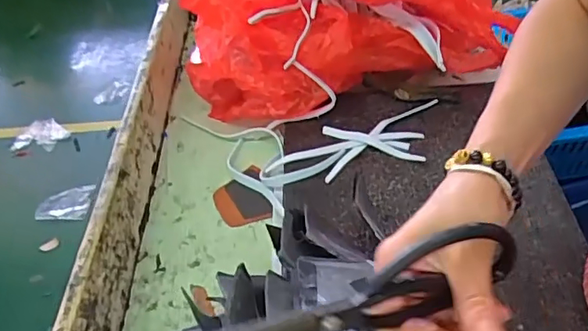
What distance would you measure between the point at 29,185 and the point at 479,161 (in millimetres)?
1898

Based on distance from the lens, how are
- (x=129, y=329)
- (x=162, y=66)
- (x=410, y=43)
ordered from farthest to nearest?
1. (x=162, y=66)
2. (x=410, y=43)
3. (x=129, y=329)

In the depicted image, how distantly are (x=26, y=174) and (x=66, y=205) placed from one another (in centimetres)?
28.6

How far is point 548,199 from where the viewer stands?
588 millimetres

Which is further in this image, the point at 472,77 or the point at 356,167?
the point at 472,77

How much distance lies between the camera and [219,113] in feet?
2.65

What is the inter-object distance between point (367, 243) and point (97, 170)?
1.61 metres

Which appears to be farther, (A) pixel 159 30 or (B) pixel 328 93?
(A) pixel 159 30

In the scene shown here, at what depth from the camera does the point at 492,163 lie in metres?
0.31

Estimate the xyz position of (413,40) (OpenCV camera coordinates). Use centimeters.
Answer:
(16.7, -17.3, 71.5)

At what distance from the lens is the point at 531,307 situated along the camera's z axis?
1.642 ft

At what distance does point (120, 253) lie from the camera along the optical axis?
23.76 inches

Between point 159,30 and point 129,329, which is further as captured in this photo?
point 159,30

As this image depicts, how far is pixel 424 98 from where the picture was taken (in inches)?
29.01

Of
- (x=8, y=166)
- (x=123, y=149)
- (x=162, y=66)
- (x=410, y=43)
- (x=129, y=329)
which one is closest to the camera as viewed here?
(x=129, y=329)

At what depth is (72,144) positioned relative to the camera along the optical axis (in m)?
1.98

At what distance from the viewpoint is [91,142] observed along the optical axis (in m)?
1.98

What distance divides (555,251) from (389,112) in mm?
292

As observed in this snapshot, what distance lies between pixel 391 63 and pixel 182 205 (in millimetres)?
340

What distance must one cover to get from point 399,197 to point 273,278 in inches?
9.58

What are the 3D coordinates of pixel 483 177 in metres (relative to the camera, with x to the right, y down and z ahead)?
(0.116, 0.007, 0.307)

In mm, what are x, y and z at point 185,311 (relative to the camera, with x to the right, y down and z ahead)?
(-113, 157, 577)

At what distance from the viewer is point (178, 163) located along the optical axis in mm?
748
